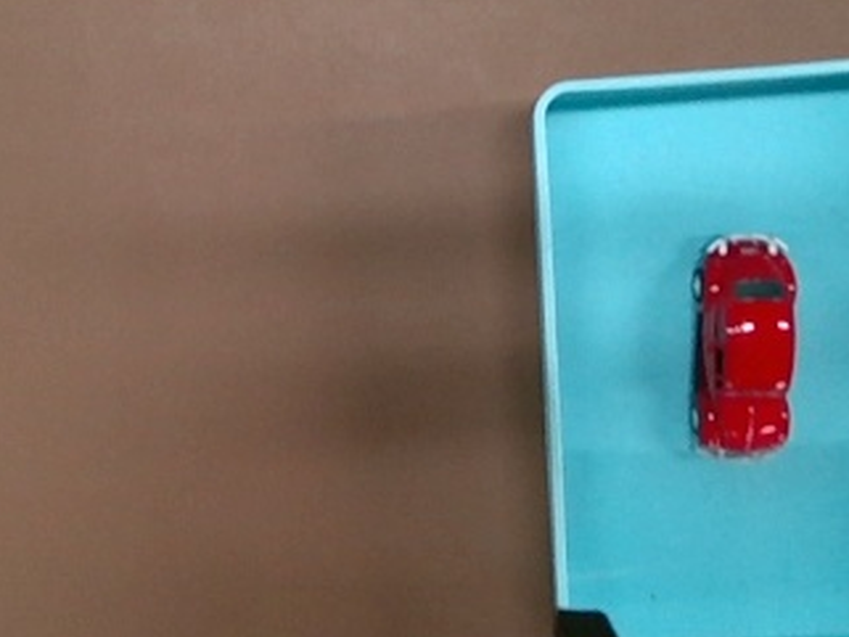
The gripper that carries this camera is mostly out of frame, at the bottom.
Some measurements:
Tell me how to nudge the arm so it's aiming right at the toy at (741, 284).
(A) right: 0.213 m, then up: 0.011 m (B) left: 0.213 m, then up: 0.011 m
A
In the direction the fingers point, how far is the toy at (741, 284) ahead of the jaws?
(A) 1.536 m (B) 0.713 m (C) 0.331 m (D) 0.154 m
C
